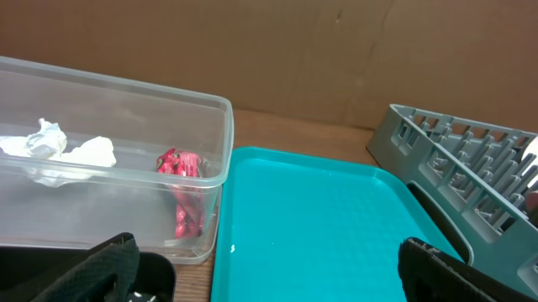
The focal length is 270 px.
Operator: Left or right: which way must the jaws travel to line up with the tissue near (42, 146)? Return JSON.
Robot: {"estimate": "left"}
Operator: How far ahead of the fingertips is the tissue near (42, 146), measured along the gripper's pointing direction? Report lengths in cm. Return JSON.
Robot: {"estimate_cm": 16.0}
